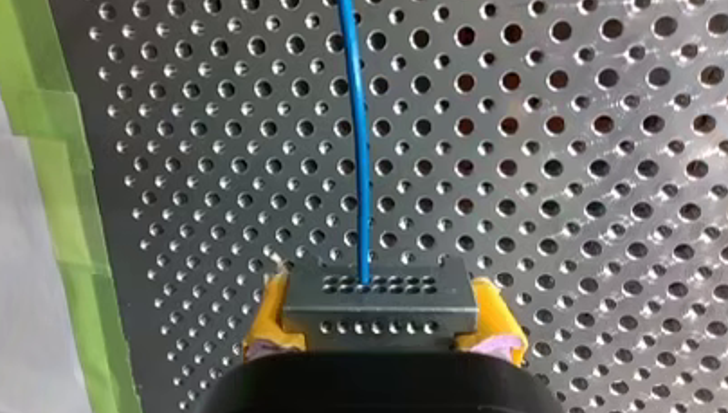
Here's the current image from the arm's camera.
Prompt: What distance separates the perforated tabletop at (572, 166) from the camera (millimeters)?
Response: ~252 millimeters

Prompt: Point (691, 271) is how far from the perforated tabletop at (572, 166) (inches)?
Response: ~3 inches

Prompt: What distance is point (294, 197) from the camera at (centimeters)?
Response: ~29 centimeters

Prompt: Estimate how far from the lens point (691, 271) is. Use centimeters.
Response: ~26 centimeters

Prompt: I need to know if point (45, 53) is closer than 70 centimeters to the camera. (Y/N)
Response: Y

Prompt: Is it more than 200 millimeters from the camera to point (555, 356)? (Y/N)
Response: Y

